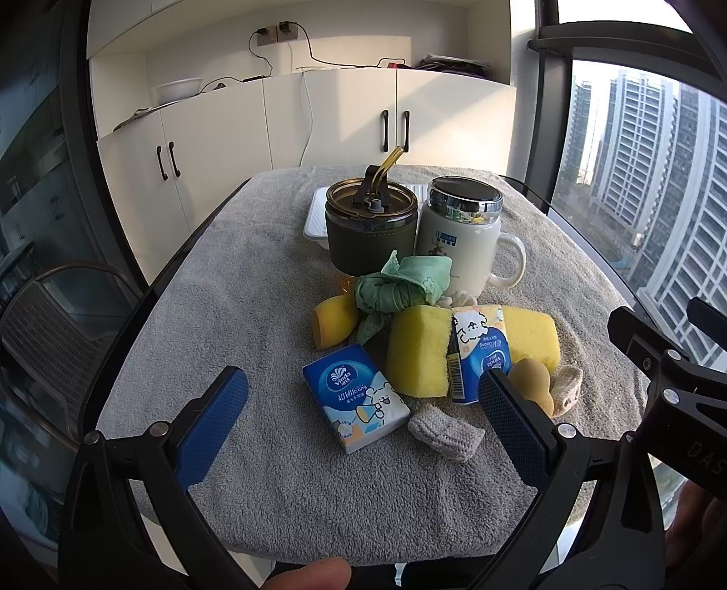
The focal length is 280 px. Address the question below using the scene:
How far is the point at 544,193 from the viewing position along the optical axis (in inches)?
29.81

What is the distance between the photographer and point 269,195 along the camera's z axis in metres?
0.558

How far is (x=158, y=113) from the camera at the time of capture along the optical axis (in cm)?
60.3

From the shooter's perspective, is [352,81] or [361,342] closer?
[361,342]

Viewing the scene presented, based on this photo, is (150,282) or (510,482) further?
(150,282)

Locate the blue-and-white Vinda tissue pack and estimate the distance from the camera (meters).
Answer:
[355,402], 0.184 meters

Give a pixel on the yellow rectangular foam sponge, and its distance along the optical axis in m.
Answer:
[420,350], 0.187 m

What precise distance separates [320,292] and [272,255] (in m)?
0.114

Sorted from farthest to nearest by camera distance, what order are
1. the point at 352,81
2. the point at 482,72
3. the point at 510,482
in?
the point at 482,72, the point at 352,81, the point at 510,482

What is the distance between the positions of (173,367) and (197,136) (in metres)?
0.800

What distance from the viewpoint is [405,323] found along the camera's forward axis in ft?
0.666

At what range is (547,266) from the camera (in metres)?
0.349

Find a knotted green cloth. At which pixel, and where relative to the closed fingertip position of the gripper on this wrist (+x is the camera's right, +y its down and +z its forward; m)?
(400, 286), offset (0.030, -0.038, 0.083)

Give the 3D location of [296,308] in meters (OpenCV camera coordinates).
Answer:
(-0.069, 0.020, 0.294)

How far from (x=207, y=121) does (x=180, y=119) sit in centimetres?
11.2

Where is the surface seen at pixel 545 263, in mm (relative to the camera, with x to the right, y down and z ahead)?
(277, -41, 355)

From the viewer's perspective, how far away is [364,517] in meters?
0.141

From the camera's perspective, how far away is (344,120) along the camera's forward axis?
27.56 inches

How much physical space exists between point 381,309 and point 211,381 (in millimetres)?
169

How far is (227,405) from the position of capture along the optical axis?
0.288 feet
